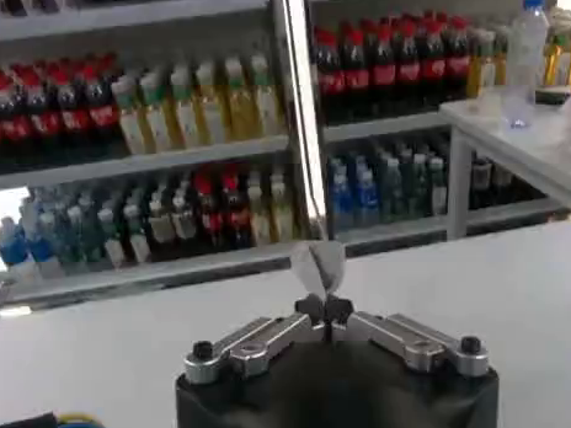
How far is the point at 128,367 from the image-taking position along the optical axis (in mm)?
341

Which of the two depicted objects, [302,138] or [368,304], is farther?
[302,138]

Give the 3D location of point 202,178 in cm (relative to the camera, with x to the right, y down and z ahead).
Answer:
(-24.3, -10.3, 122.4)

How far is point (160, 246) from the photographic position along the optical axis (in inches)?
49.44

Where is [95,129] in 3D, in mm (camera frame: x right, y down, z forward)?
(-501, -222, 1112)

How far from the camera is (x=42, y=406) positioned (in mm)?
318

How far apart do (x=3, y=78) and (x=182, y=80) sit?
498 millimetres

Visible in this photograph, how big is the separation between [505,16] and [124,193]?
139.5cm

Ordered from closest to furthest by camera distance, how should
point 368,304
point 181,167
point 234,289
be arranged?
1. point 368,304
2. point 234,289
3. point 181,167

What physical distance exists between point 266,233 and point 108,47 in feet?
2.50

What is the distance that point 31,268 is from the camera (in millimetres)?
1237

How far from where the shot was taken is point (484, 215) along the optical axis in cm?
121.1

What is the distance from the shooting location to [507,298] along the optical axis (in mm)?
348

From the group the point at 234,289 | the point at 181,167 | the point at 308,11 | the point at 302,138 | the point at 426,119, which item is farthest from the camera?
the point at 181,167

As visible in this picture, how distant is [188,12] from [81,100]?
359mm

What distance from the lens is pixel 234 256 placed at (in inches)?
48.16

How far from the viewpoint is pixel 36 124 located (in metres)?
1.09

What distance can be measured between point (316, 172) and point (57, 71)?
761 millimetres

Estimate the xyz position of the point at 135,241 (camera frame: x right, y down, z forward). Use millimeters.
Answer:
(-438, 82, 1227)

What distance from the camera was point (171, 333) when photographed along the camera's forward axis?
0.37 m

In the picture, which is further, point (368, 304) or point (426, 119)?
point (426, 119)

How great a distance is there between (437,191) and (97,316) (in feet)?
3.42
